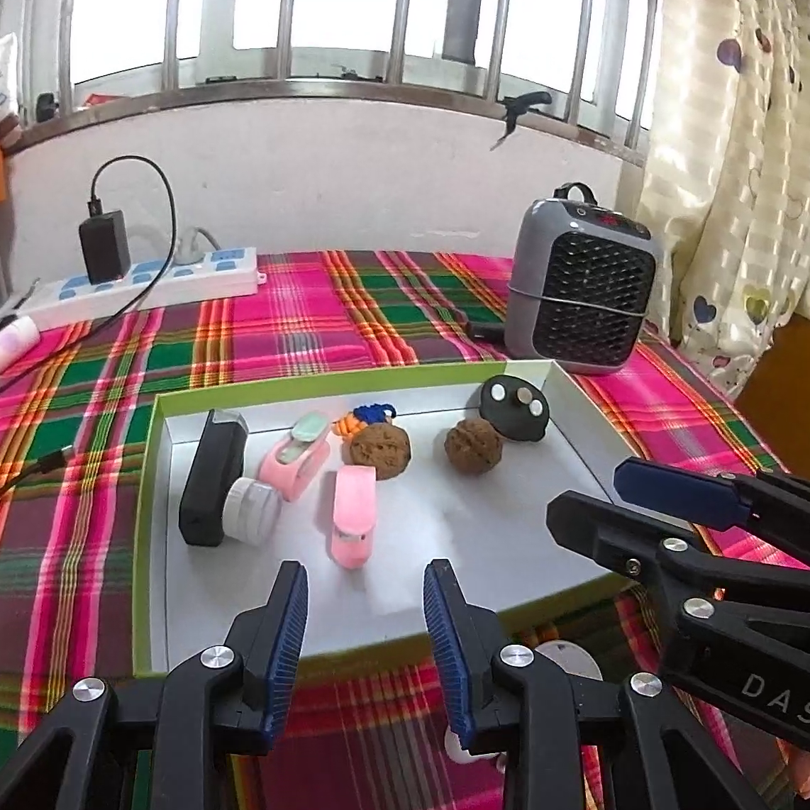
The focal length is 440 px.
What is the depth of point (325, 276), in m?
0.418
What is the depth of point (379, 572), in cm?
18.5
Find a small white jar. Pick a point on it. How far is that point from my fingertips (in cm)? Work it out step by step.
Where the fingertips would meet: pixel (363, 575), depth ≈ 13.1 cm
Small white jar: pixel (250, 504), depth ≈ 17.5 cm
Forward = object depth - fingertip depth = 17.5 - 13.1 = 4.4 cm
Right of the fingertips ≈ -4.6 cm
Down from the fingertips ≈ -1.7 cm
Total distance = √(forward² + right² + down²) = √(4.4² + (-4.6)² + (-1.7)²) = 6.6 cm
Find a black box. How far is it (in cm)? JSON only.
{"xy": [211, 476], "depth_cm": 18.0}
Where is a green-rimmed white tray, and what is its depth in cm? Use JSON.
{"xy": [335, 380], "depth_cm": 22.8}
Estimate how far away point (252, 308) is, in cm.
35.2
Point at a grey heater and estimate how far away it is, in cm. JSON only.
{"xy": [581, 294], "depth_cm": 26.2}
